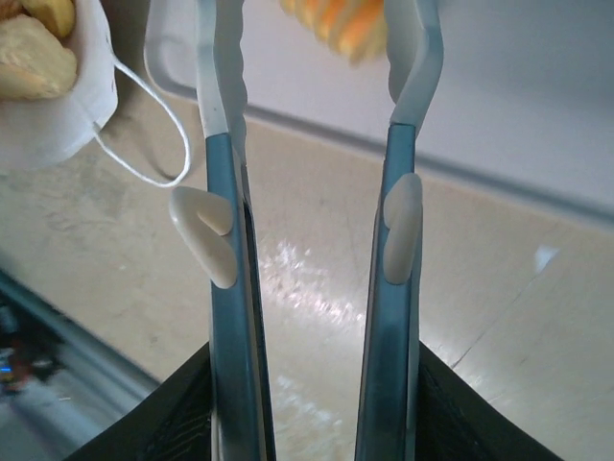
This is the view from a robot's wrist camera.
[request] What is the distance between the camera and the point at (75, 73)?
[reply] approx. 13 in
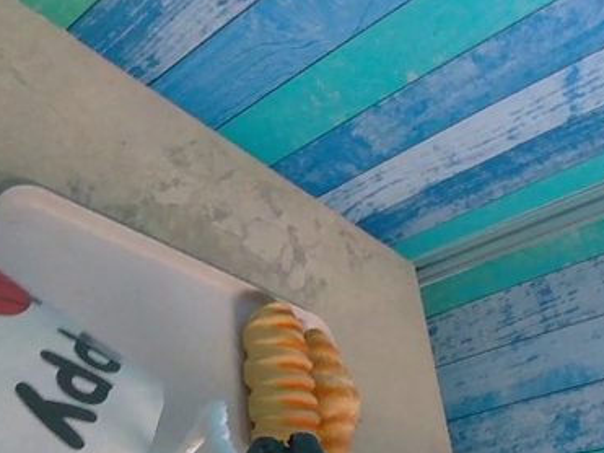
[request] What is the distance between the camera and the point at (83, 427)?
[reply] approx. 5 in
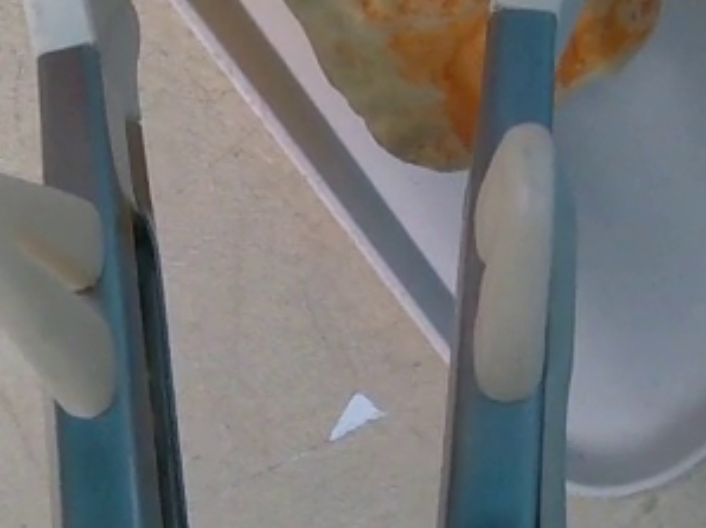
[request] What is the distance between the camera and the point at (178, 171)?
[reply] approx. 7 in
